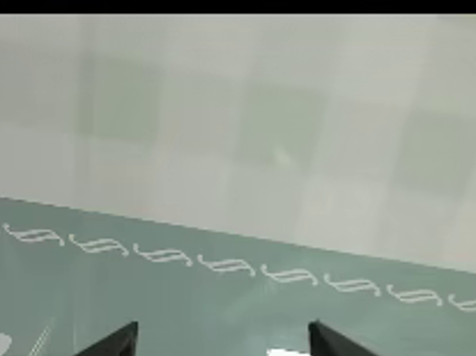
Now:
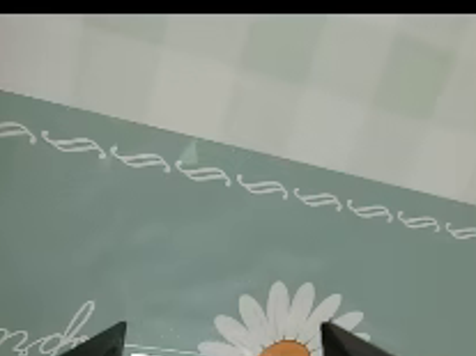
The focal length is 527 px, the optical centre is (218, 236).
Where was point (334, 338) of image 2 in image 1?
on the gripper
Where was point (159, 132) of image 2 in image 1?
[306, 248]
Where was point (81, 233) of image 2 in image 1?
[231, 338]
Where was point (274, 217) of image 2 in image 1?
[427, 321]
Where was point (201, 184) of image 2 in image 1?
[348, 294]
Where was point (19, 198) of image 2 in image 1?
[176, 310]
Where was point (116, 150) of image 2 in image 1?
[263, 266]
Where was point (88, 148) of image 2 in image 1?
[237, 265]
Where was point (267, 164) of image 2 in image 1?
[420, 272]
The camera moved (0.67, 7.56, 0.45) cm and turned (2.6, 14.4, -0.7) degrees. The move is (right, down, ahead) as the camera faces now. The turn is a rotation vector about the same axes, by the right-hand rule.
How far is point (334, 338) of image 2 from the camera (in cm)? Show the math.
In image 1: it moves with the camera, so can't triangulate
Depth by eye ~ 18.0 cm
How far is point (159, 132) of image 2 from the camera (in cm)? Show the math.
In image 1: (306, 248)
Lens distortion: small
Corrected for the turn = (306, 248) rotated by (-2.6, -14.4, 0.7) degrees = (172, 272)
Shift in y = 272 - 132 = 140 px
Pixels from centre = 272 - 236 = 36 px
Depth = (focal length * move down - pixels from centre * move ahead) / shift = (527 * 7.56 - 36 * 0.45) / 140 = (3984.12 - 16.2) / 140 = 3967.92 / 140 = 28.3 cm
